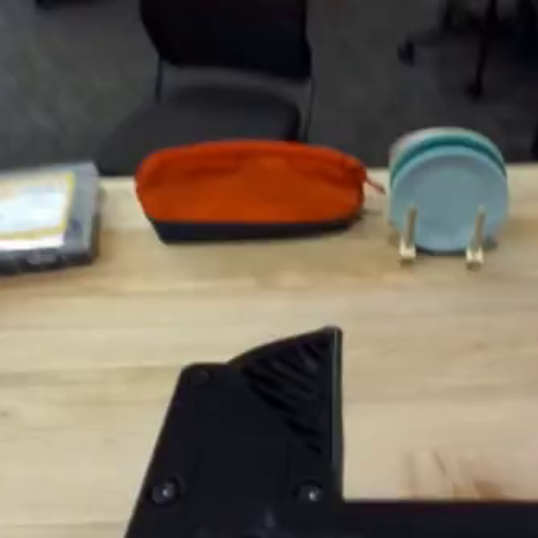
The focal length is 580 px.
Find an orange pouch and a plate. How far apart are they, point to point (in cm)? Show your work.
Orange pouch: at (231, 189), depth ≈ 59.7 cm
Plate: at (449, 183), depth ≈ 55.3 cm
Difference across the image ≈ 21.5 cm
Depth difference = 59.7 − 55.3 = 4.4 cm
Total distance = √(difference across the image² + depth difference²) = √(21.5² + 4.4²) = 21.9 cm
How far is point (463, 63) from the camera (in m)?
2.482
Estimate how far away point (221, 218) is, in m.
0.612
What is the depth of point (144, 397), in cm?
51.2
